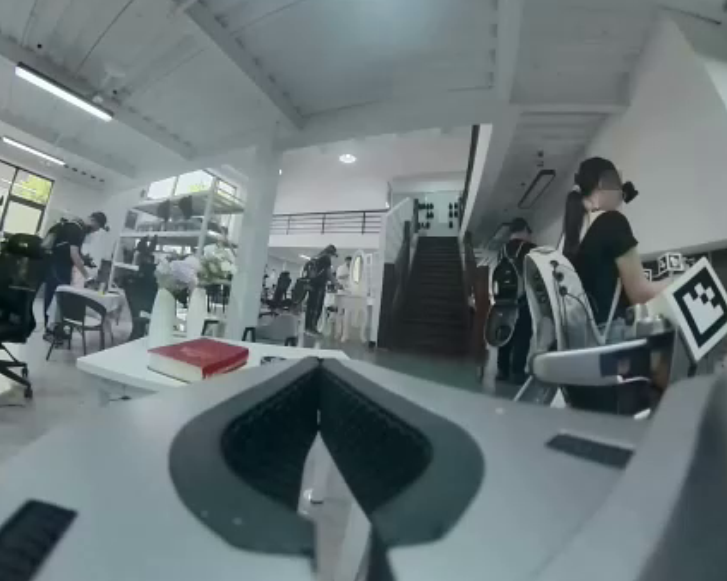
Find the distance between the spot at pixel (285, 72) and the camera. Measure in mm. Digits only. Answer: 1677
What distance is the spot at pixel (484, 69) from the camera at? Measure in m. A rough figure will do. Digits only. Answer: 1.61
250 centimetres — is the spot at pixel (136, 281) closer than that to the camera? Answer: Yes
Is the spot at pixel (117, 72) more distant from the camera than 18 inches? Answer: Yes
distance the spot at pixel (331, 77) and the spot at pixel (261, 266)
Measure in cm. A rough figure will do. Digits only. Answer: 196
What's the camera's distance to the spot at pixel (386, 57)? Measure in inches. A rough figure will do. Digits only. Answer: 61
